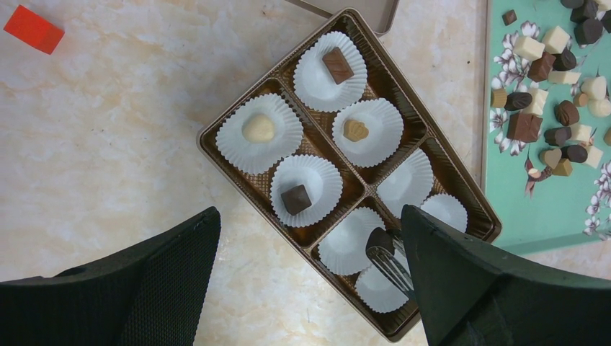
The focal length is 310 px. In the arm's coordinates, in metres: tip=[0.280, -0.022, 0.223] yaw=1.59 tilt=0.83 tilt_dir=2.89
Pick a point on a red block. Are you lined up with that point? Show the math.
Red block: at (32, 29)
Where the gripper would land if lowered vertically: (261, 177)
Offset right in the picture: about -0.191 m
Offset up in the picture: about 0.131 m
Picture right, in the arm's axes = (cos(yaw), sin(yaw)) = (cos(1.59), sin(1.59)) = (-0.019, 1.000)
Picture up, in the arm's axes = (-sin(yaw), cos(yaw)) = (-1.000, -0.019)
Move = offset right * picture right + offset up * picture up = -0.191 * (-0.019, 1.000) + 0.131 * (-1.000, -0.019) = (-0.127, -0.193) m
Target = tip + move = (0.280, -0.022) + (-0.127, -0.193) = (0.153, -0.215) m
Length of the move = sqrt((-0.127)^2 + (-0.193)^2) = 0.231 m
Lined up (within 0.02 m)? 0.231 >= 0.02, so no
